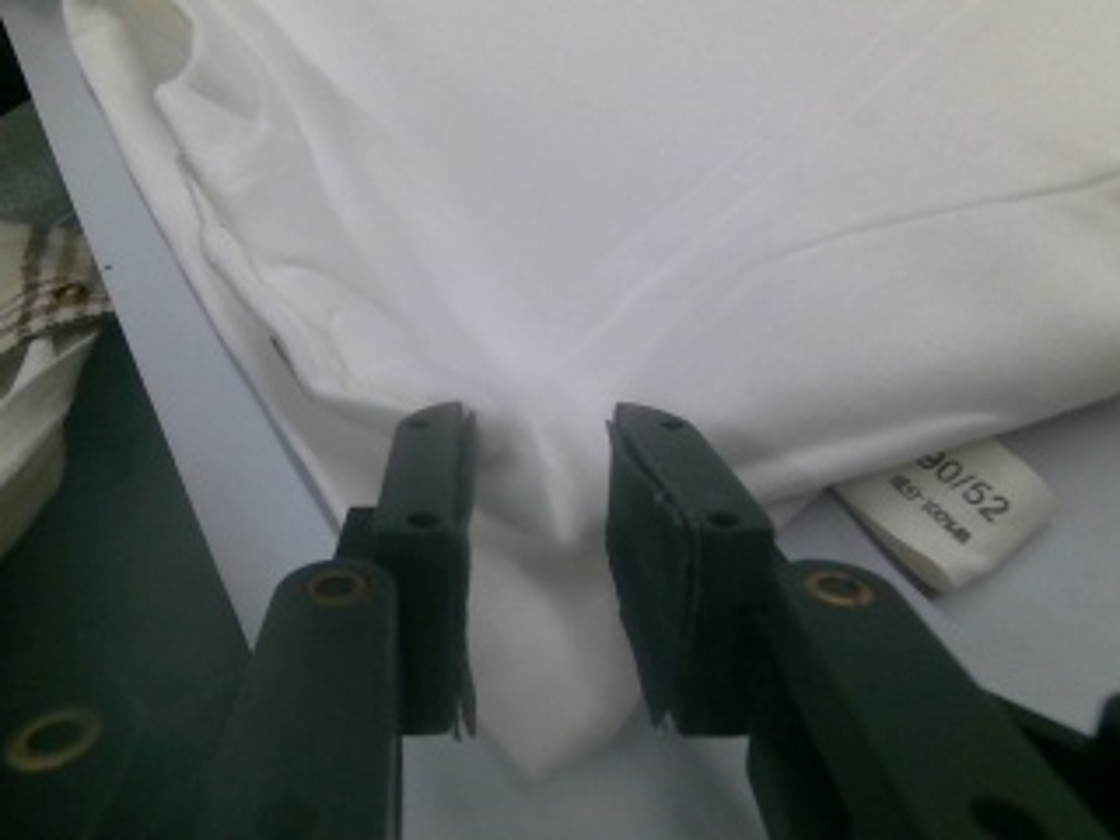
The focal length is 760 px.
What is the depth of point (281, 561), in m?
0.136
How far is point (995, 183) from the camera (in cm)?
9.8
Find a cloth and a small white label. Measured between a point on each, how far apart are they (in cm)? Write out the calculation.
Cloth: at (820, 225), depth ≈ 10.6 cm
Small white label: at (953, 509), depth ≈ 11.2 cm
Gap across the image ≈ 4.6 cm
Depth gap = 11.2 - 10.6 = 0.6 cm
Distance = √(gap across the image² + depth gap²) = √(4.6² + 0.6²) = 4.6 cm
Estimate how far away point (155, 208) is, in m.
0.191
